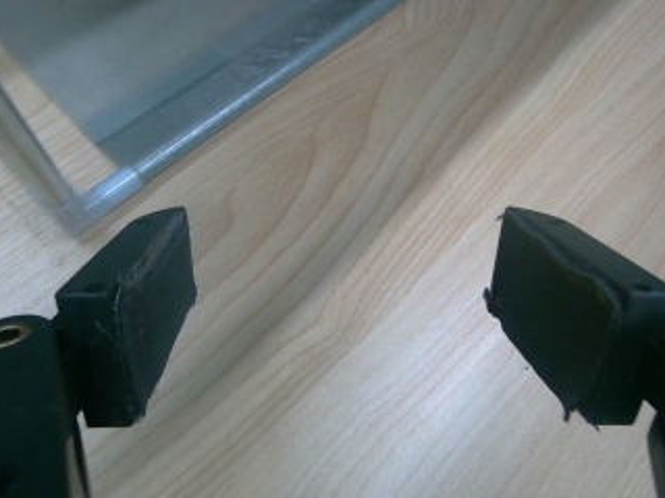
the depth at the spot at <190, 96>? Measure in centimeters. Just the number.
20.7
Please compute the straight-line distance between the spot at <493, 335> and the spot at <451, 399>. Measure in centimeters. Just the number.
3.5
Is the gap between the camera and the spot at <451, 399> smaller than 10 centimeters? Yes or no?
No.
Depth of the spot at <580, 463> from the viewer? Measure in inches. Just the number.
7.5
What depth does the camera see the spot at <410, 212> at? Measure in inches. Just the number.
8.4
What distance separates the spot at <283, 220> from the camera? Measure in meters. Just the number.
0.197
